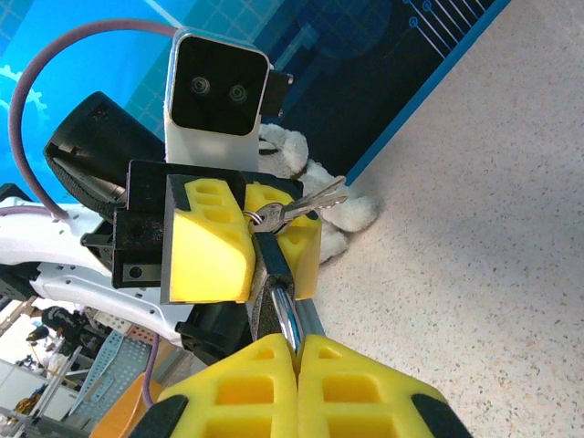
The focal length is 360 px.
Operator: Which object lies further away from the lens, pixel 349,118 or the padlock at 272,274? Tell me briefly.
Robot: Of pixel 349,118 and the padlock at 272,274, the more remote from the camera is pixel 349,118.
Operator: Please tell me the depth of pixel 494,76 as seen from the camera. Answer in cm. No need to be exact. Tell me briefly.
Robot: Pixel 494,76 appears at a camera distance of 51 cm.
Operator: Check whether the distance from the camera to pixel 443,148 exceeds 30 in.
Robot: Nope.
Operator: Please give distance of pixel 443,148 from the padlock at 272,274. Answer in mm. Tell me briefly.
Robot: A straight line from pixel 443,148 to the padlock at 272,274 would be 473 mm long.
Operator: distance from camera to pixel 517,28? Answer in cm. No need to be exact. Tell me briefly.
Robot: The z-distance from the camera to pixel 517,28 is 54 cm.
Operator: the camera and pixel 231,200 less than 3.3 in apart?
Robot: Nope.
